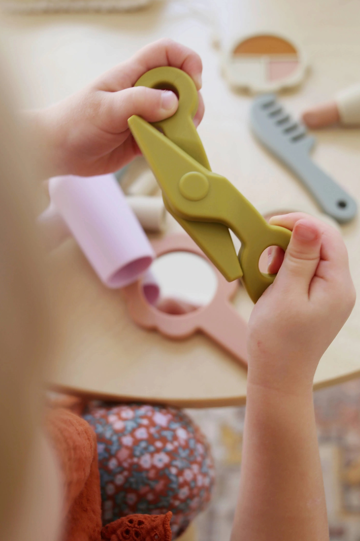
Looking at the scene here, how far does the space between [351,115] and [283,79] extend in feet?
0.32

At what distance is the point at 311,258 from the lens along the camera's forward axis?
282 millimetres

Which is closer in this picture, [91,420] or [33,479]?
[33,479]

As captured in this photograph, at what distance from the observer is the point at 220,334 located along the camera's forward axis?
1.30ft

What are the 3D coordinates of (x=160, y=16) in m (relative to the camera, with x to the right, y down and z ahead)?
(-0.03, -0.35, 0.62)

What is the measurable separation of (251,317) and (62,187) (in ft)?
0.76

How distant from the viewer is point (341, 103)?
0.50m

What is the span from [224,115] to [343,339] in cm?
29

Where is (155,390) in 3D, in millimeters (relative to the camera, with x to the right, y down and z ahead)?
(-21, 103, 383)

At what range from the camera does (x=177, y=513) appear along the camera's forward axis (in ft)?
1.41

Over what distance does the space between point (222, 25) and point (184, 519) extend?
599 mm

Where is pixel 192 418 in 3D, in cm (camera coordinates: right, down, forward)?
(2, 23, 71)

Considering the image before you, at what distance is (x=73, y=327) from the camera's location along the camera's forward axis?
1.34ft

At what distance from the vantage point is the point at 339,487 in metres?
0.68

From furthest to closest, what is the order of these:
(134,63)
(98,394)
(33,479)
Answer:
(98,394) → (134,63) → (33,479)

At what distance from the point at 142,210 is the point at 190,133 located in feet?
0.52

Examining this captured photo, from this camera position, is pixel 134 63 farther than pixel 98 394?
No

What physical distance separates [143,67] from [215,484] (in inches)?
23.7

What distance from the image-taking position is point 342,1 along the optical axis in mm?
597

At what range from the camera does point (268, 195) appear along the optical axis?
47 cm

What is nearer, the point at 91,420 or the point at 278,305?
the point at 278,305

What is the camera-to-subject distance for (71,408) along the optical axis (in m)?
0.45

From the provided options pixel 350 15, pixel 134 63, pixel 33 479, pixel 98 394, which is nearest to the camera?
pixel 33 479
